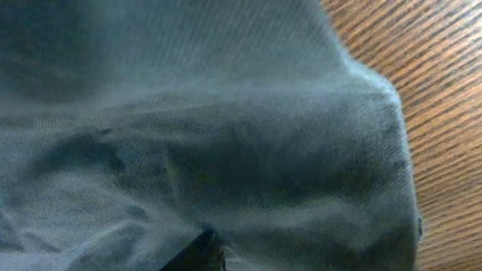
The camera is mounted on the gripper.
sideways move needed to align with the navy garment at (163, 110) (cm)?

2.6 to the left

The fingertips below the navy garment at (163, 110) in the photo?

yes

